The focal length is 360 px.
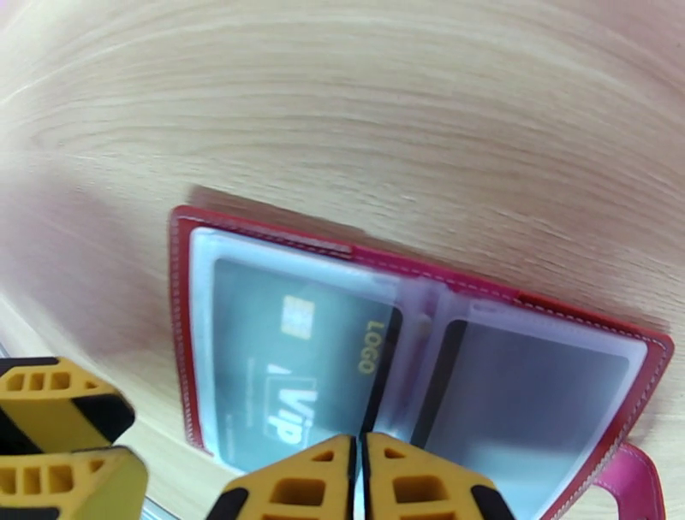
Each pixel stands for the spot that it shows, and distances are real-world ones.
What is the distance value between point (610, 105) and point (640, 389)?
0.253ft

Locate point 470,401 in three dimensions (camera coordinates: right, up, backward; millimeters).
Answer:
(30, -34, -85)

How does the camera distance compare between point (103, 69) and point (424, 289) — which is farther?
point (103, 69)

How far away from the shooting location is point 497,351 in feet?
0.263

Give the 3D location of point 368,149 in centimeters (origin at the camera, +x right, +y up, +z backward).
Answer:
(0.3, 2.9, -8.6)

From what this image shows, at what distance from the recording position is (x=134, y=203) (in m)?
0.112

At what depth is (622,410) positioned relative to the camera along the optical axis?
0.245 feet

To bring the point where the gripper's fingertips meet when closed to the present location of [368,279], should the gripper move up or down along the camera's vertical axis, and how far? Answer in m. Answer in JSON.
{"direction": "up", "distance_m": 0.046}

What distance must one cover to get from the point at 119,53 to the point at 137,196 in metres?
0.064

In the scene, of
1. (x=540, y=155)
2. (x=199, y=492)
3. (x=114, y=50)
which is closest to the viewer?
(x=540, y=155)

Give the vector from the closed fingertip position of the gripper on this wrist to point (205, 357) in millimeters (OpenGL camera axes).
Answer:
(-51, 20, -19)

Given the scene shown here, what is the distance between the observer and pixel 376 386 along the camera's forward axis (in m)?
0.092

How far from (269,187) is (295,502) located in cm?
8.3

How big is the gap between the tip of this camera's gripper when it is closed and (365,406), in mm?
12

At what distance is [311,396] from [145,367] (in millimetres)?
89

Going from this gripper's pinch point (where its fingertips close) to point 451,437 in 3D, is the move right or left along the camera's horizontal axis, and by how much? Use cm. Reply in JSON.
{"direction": "right", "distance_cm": 2.4}

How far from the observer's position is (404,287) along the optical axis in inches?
3.27

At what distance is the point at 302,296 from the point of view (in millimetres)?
91

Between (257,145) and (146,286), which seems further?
(146,286)

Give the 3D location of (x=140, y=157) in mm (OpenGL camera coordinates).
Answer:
(-77, 40, -107)

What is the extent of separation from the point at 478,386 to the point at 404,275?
0.034 m

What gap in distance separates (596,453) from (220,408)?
12.7cm

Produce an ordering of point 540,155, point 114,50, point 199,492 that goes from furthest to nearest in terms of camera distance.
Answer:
point 199,492 > point 114,50 > point 540,155

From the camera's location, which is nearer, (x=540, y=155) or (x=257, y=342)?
(x=540, y=155)

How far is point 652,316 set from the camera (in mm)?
73

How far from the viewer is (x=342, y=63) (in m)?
0.081

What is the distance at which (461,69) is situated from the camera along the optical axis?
0.074m
